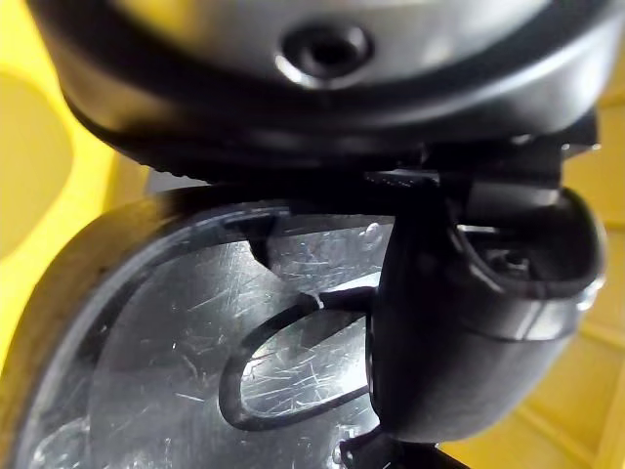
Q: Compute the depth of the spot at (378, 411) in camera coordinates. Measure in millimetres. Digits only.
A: 85
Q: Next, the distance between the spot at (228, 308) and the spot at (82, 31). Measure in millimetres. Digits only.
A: 61
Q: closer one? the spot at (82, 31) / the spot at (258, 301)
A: spot at (82, 31)
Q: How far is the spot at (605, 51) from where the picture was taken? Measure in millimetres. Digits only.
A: 40
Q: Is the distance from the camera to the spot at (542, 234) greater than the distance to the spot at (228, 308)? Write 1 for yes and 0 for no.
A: 0
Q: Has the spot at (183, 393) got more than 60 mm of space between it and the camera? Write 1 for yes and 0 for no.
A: 1
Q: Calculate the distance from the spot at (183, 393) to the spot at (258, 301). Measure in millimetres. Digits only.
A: 32
